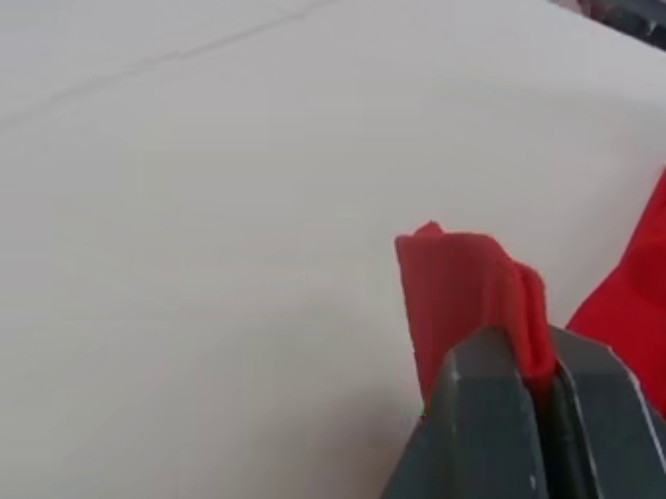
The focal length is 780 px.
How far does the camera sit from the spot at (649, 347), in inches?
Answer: 8.4
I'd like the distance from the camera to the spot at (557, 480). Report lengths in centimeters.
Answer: 6.4
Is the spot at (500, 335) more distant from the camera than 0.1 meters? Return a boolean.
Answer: False
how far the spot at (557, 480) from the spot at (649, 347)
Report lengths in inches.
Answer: 6.5
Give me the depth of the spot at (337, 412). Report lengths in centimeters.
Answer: 18.6
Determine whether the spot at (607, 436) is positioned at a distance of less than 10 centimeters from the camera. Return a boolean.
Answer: True
